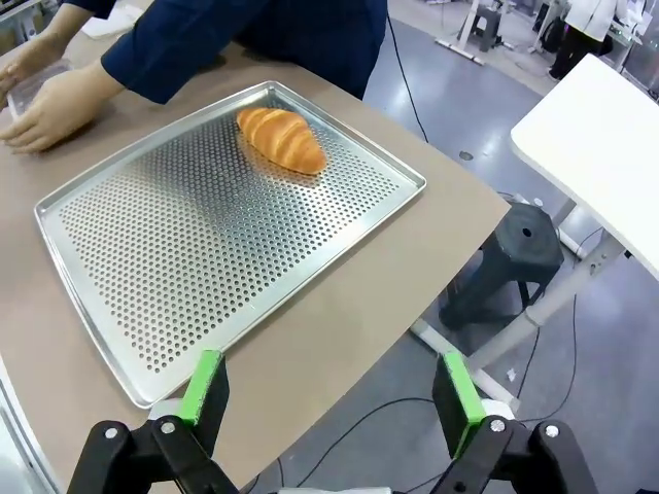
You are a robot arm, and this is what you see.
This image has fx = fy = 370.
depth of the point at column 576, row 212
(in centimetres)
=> 178.3 centimetres
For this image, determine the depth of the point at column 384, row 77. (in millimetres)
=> 2338 millimetres
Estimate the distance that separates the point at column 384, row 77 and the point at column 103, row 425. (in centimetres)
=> 261.8 centimetres
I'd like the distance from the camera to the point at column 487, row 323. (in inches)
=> 53.4 inches
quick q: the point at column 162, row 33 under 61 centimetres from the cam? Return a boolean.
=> true
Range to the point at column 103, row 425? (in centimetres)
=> 8.2 centimetres
